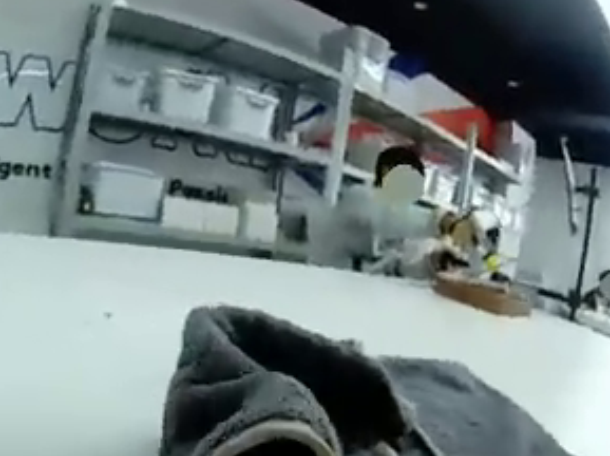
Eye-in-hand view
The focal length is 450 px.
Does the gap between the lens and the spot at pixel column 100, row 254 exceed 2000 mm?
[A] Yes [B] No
[B] No
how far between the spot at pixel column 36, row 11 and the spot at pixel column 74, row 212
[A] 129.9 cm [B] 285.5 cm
[A] 129.9 cm
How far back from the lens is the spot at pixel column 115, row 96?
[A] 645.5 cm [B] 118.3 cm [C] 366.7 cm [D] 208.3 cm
[D] 208.3 cm
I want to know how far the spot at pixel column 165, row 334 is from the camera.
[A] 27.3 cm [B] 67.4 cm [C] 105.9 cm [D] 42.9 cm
[D] 42.9 cm
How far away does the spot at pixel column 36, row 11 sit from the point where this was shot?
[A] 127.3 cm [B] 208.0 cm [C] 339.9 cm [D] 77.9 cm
[B] 208.0 cm
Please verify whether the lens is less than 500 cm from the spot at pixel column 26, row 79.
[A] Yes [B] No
[A] Yes
